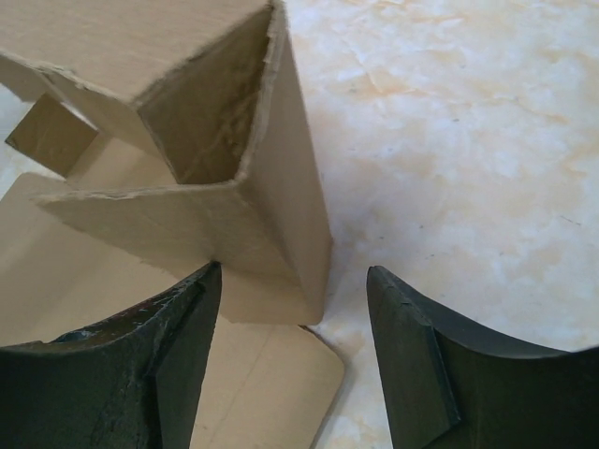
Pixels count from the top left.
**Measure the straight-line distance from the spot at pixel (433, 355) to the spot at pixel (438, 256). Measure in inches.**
Close to 7.1 inches.

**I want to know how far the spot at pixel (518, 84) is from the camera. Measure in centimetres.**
Approximately 27.6 centimetres.

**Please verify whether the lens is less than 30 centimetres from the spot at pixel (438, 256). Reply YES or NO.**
YES

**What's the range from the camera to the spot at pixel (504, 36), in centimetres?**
Maybe 29.3 centimetres.

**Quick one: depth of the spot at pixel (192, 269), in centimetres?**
Maybe 16.5 centimetres.

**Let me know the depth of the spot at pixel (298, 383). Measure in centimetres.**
It's 23.9 centimetres away.

